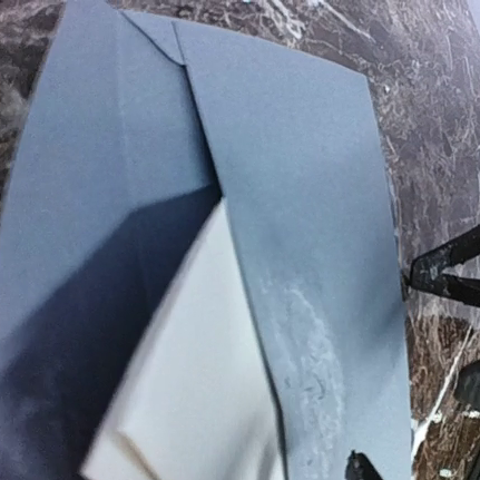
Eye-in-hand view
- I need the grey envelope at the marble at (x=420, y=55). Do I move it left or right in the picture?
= right
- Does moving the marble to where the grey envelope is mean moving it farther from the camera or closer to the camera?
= closer
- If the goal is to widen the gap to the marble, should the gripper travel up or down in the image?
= down
